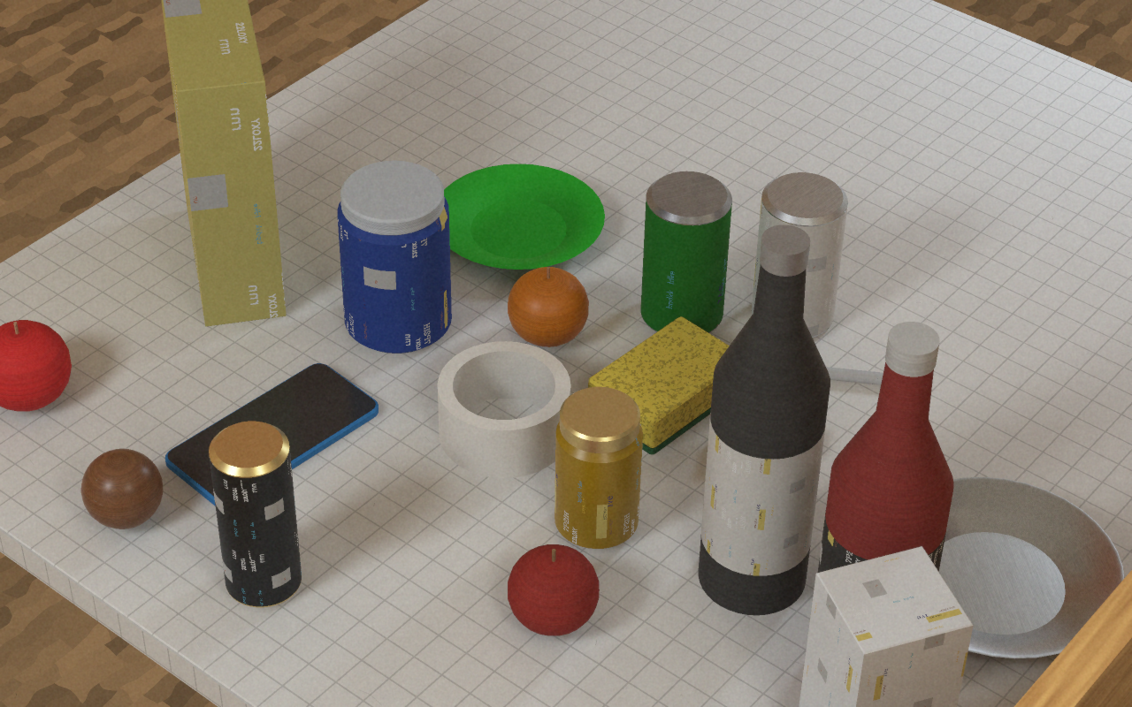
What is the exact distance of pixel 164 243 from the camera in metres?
1.836

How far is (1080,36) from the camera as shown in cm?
370.6

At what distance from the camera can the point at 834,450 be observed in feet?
5.448

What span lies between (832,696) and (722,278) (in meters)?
0.479

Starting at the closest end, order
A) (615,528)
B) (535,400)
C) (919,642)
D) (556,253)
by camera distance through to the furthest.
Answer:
(919,642)
(615,528)
(535,400)
(556,253)

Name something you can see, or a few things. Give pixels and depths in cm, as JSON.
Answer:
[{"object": "can", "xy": [256, 513], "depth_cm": 146.8}, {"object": "jar", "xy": [598, 467], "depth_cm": 151.9}]

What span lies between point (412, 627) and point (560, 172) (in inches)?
20.06

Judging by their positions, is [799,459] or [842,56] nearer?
[799,459]

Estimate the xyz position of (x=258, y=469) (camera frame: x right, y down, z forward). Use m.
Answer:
(-0.200, 0.076, 1.447)

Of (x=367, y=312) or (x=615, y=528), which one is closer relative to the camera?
(x=615, y=528)

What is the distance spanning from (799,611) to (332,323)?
46.1cm

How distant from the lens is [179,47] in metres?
1.651

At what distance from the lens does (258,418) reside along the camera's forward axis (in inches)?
65.58

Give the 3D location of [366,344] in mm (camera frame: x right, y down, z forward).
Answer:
(-156, -7, 1730)

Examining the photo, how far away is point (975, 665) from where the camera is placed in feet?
4.931

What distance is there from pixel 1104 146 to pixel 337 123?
0.678 metres

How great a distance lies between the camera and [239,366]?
1722 mm

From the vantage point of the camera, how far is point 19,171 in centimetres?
338.2
